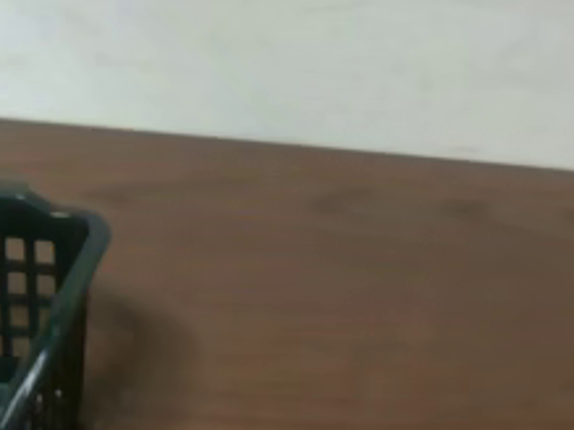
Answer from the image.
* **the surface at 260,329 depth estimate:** 42 centimetres
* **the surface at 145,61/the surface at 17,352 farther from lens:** The surface at 145,61
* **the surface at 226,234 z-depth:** 50 centimetres
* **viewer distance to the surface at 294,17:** 57 centimetres
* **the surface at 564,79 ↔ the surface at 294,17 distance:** 19 centimetres
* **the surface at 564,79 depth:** 59 centimetres
